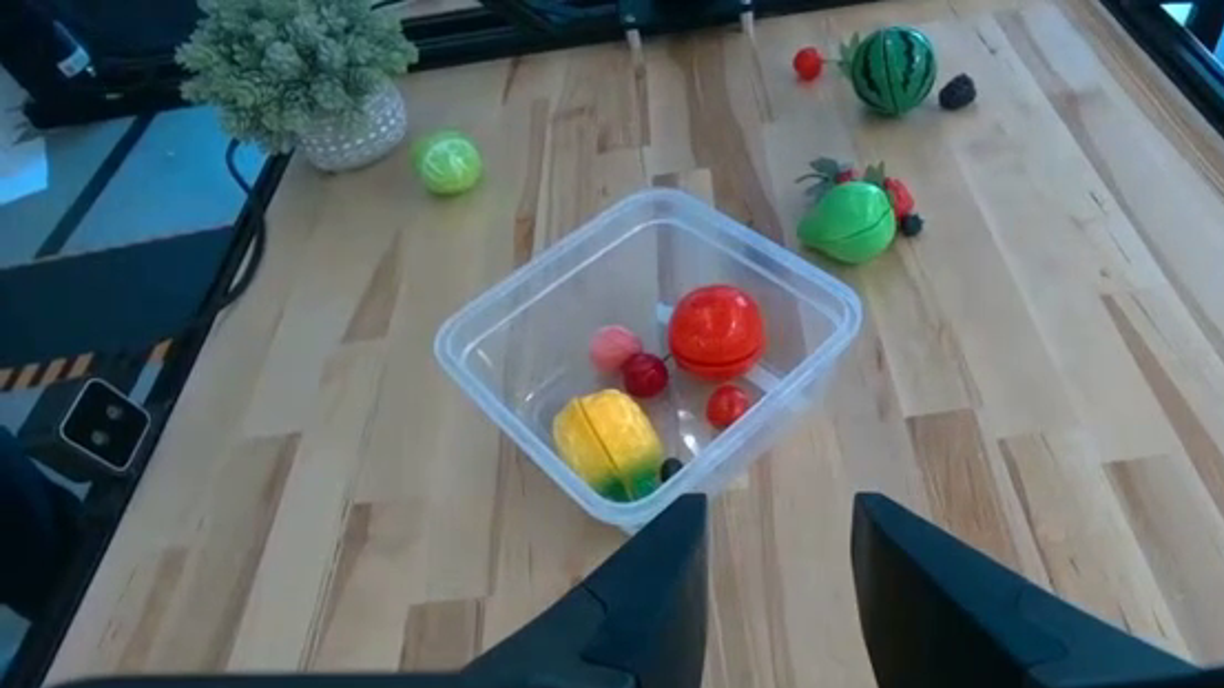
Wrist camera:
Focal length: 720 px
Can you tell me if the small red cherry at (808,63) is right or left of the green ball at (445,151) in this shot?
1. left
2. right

2.

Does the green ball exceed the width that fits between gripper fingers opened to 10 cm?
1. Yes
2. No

2.

